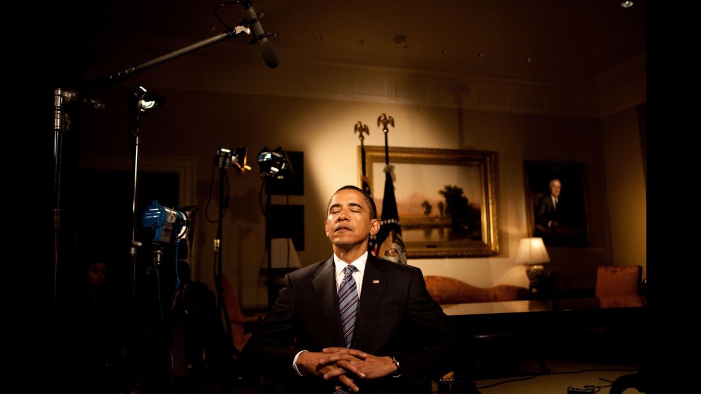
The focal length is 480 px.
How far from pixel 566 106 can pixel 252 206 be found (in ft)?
15.6

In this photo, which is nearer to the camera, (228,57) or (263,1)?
(263,1)

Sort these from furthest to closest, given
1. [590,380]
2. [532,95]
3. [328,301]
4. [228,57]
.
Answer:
[532,95]
[228,57]
[590,380]
[328,301]

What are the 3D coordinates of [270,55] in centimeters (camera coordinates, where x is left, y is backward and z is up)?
(42, -256, 75)

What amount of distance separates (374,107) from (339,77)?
587mm

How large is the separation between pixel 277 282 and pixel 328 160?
1894 mm

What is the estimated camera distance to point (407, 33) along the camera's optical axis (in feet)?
18.5

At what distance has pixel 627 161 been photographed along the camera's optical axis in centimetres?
668

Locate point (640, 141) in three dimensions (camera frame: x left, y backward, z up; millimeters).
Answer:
(-3917, -6500, 755)

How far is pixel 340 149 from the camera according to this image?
6.04 metres

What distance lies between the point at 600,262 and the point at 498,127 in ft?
7.87

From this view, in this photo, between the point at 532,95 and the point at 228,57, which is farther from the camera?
the point at 532,95

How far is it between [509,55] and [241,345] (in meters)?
4.83

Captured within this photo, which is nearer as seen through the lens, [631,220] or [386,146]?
[386,146]

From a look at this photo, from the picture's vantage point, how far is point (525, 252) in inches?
238

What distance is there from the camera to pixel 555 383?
161 inches

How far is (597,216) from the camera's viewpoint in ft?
22.7

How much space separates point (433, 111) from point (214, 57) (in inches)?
114

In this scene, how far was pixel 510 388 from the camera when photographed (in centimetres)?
396

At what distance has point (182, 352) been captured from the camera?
4164 mm

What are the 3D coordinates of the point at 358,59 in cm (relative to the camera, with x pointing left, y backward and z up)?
(-10, -620, 177)

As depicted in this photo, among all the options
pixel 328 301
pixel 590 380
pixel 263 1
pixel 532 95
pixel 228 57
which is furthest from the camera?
pixel 532 95

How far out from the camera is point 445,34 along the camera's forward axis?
5.69m
